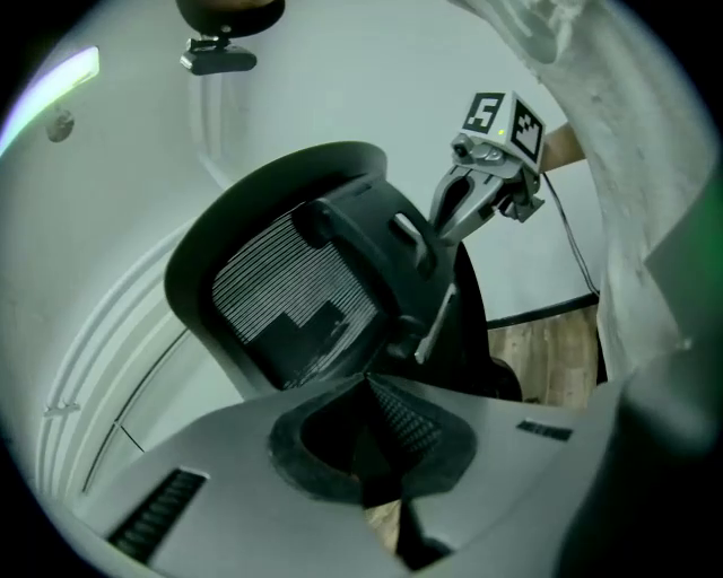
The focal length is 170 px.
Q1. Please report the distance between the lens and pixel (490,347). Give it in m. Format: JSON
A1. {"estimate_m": 1.020}

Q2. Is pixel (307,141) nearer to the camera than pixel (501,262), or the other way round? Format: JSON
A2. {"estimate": "pixel (501,262)"}

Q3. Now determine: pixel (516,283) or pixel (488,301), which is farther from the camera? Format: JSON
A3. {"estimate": "pixel (488,301)"}

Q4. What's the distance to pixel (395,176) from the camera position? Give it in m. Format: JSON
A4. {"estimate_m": 0.858}

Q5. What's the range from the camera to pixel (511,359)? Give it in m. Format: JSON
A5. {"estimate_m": 0.830}

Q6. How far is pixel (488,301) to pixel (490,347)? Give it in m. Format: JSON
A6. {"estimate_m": 0.335}

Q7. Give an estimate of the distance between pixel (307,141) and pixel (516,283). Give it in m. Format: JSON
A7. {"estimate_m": 1.668}

